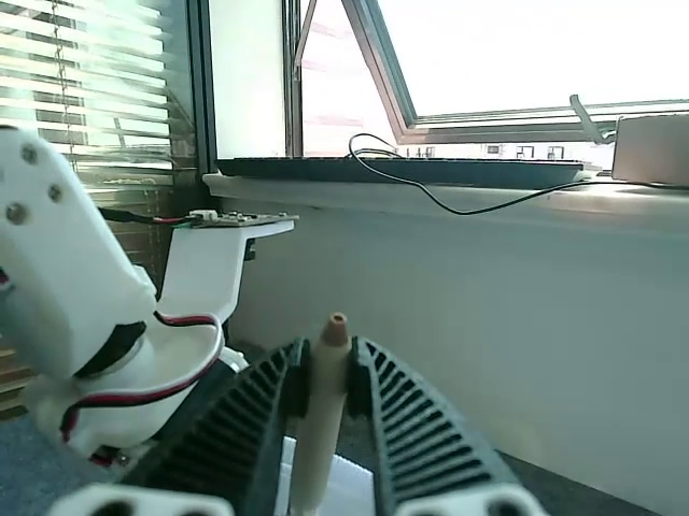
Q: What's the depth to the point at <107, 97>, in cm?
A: 67.0 cm
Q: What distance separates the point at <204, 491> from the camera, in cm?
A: 7.7 cm
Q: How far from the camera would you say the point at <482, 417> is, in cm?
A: 50.3 cm
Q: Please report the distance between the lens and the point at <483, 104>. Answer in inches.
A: 38.1 in
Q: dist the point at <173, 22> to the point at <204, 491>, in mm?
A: 784 mm
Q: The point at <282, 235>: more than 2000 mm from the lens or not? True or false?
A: False
